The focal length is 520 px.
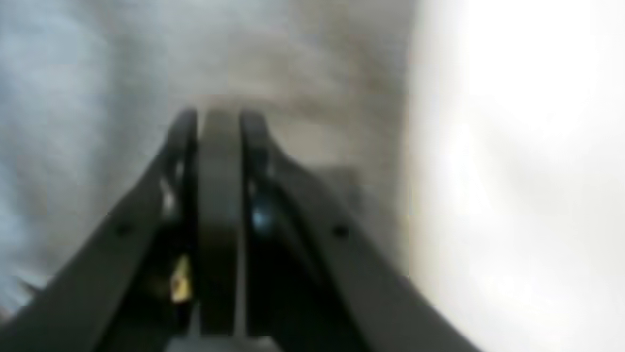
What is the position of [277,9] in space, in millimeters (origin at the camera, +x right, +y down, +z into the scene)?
(-10, -46, 146)

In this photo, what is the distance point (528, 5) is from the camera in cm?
14.9

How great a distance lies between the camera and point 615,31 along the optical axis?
0.485 feet

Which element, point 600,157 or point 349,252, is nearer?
point 349,252

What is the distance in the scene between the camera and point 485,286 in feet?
0.502

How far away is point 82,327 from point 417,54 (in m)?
0.119

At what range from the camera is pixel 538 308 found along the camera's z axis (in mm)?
152

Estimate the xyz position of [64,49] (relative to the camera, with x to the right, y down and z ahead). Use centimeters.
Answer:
(-7.2, -3.7, 14.2)

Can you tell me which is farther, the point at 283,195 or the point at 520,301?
the point at 520,301

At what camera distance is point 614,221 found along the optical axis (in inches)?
5.91

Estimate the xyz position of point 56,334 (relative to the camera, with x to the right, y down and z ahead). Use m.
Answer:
(-0.031, 0.019, 0.059)

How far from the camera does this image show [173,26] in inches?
5.56

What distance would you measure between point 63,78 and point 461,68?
112 mm

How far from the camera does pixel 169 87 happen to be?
143mm

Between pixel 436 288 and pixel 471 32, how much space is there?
2.81 inches

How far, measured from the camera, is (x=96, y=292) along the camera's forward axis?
0.221 ft

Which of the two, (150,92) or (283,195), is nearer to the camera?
(283,195)

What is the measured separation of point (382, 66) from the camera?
15.2cm

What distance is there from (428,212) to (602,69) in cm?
5.7

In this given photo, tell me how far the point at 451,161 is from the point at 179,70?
0.262 feet

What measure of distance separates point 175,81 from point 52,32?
40 mm
